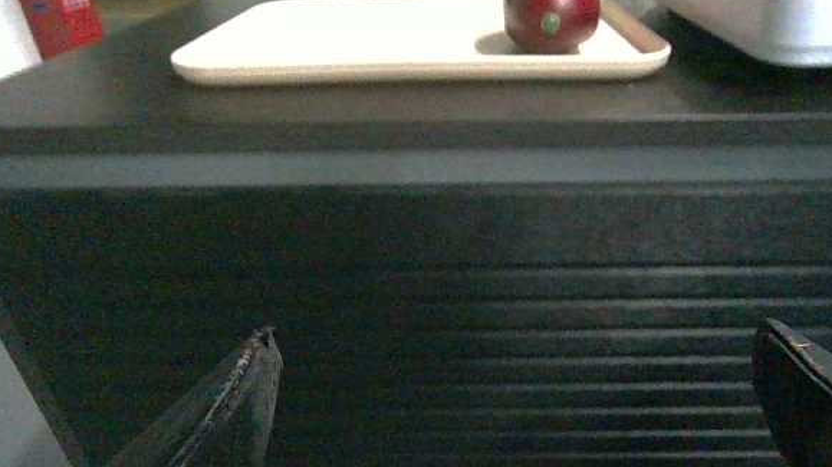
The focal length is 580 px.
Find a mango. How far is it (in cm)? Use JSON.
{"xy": [551, 6], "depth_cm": 34.2}
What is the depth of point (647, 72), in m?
0.341
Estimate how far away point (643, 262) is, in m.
0.316
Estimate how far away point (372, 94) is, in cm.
32.4
